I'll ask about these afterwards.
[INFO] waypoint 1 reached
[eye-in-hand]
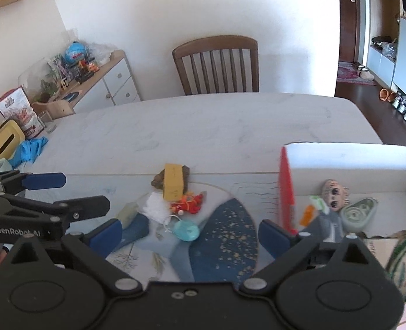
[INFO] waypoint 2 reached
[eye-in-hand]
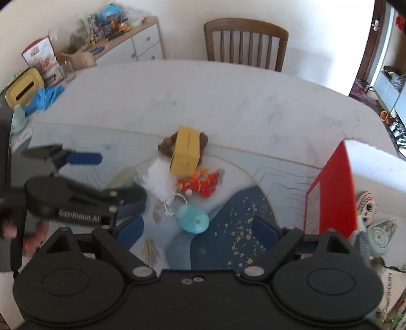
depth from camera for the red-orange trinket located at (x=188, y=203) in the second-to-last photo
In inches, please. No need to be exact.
14 in
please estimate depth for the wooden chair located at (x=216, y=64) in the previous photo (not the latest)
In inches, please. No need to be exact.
44 in
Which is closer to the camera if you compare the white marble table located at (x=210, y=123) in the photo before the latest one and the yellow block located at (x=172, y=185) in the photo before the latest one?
the yellow block
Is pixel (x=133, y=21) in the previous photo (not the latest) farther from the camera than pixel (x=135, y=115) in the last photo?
yep
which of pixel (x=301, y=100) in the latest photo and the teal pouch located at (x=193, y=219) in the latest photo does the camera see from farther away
pixel (x=301, y=100) in the latest photo
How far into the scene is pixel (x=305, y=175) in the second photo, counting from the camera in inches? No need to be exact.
10 in
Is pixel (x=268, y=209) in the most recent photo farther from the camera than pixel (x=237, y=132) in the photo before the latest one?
nope
